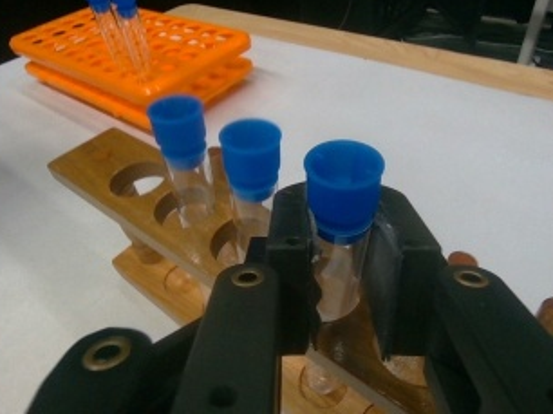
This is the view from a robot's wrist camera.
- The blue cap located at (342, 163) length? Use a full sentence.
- The longest visible dimension of the blue cap located at (342, 163) is 20 mm.
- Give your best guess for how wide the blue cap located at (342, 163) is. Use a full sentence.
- The span of the blue cap located at (342, 163) from edge to edge is 12 mm.
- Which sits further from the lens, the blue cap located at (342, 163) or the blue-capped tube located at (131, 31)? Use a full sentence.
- Looking at the blue-capped tube located at (131, 31) and the blue cap located at (342, 163), the one further back is the blue-capped tube.
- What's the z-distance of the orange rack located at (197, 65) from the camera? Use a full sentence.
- The camera sees the orange rack located at (197, 65) at a depth of 321 mm.
